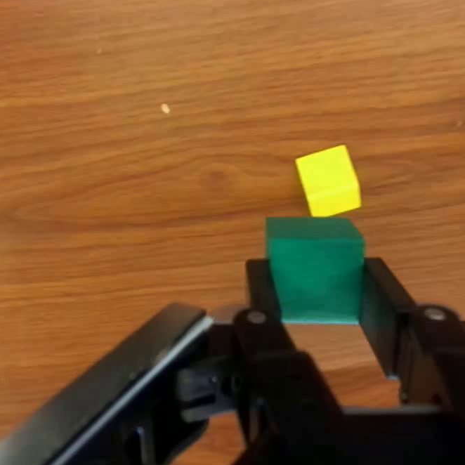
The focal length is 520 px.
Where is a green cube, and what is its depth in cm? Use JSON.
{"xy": [314, 244], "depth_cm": 16.0}
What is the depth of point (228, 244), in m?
0.336
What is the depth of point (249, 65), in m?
0.301
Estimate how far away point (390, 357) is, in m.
0.140
